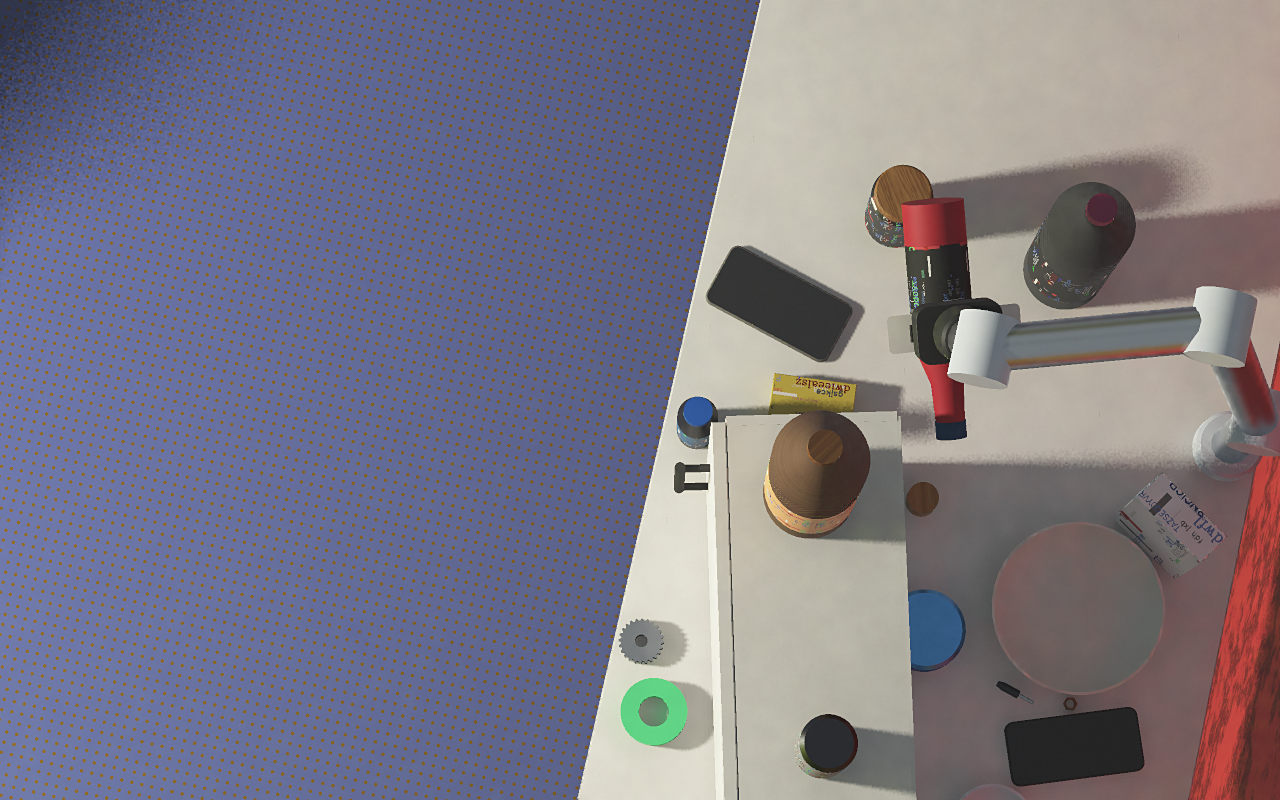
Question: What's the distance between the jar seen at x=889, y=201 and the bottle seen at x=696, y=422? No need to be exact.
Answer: Approx. 1 ft.

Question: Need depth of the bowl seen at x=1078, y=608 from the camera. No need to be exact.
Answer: Approx. 11 ft.

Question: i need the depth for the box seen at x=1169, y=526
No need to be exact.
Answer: Approx. 11 ft.

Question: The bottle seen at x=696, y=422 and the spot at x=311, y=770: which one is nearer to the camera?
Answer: The bottle seen at x=696, y=422.

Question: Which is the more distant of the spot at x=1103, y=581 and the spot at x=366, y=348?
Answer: The spot at x=366, y=348.

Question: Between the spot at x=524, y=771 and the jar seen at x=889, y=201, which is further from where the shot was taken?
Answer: The spot at x=524, y=771.

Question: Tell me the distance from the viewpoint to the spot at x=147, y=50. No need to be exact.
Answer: Approx. 15 ft.

